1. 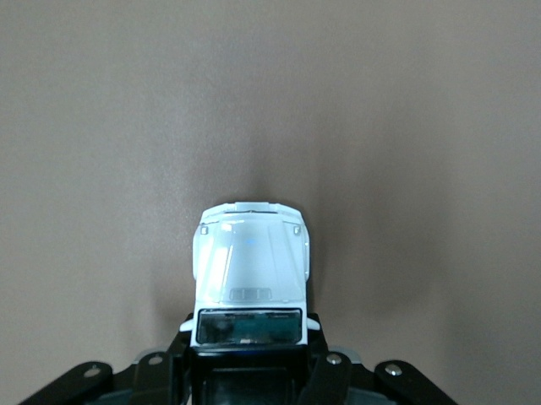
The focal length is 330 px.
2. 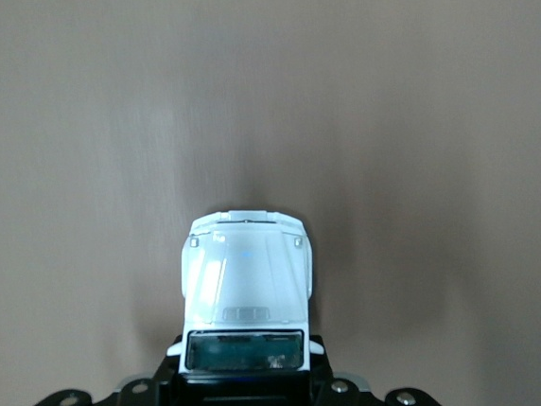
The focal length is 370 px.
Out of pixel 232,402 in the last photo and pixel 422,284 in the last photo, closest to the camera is pixel 232,402 in the last photo.
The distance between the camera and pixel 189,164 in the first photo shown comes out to 16 centimeters.
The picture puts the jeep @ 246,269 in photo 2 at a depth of 13 centimeters.
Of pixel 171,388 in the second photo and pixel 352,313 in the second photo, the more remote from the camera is pixel 352,313 in the second photo.
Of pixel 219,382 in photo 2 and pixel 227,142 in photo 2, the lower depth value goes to pixel 219,382 in photo 2.
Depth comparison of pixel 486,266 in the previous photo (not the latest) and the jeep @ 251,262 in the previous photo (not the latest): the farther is pixel 486,266 in the previous photo (not the latest).
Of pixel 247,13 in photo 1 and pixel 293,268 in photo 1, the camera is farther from pixel 247,13 in photo 1.
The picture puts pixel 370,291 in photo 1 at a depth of 16 centimeters.
